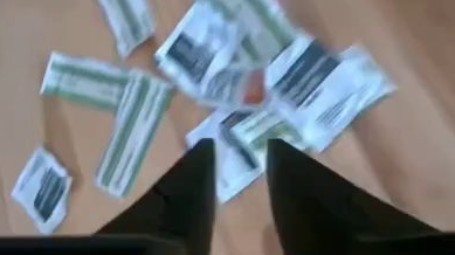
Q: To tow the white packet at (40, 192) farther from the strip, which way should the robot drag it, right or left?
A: left
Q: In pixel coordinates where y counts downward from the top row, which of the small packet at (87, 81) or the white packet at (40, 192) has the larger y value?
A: the white packet
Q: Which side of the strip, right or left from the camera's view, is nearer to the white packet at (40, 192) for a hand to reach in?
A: left
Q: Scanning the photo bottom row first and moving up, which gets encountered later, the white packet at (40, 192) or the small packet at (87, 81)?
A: the small packet
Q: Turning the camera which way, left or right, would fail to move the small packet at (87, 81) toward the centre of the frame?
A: right
